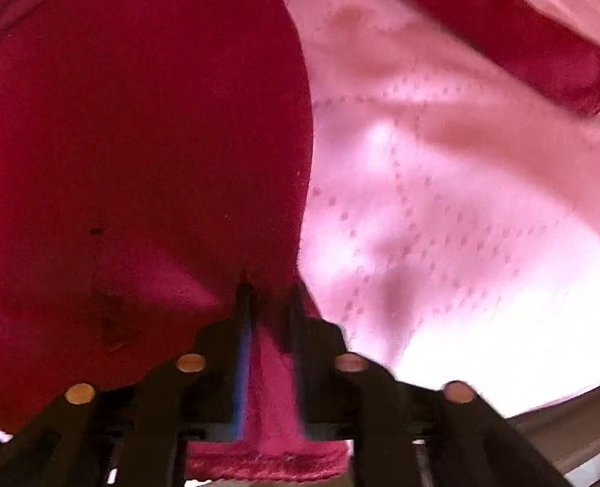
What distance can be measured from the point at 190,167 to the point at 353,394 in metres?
0.117

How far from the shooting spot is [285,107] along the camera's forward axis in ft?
0.497

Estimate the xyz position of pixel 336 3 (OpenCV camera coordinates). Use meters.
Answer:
(0.031, -0.171, 0.218)

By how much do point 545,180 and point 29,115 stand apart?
0.976 feet

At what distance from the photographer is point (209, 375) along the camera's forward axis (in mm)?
79

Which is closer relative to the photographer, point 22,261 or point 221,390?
point 221,390

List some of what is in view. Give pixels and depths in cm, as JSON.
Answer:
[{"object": "pink cloth", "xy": [468, 196], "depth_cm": 16.4}]

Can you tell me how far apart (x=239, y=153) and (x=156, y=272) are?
0.203 ft

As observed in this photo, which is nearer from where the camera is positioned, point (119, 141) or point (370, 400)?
point (370, 400)

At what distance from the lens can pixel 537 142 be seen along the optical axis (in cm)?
17.4

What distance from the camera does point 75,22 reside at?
0.582ft

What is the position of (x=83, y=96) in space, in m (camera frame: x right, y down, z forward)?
(-0.119, -0.080, 0.162)

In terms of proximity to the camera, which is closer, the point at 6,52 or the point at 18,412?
the point at 18,412

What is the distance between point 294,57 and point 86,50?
132mm

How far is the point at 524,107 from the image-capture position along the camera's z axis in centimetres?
18.4

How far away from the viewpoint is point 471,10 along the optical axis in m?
0.195

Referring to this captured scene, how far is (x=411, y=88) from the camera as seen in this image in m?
0.188

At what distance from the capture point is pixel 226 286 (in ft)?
0.454
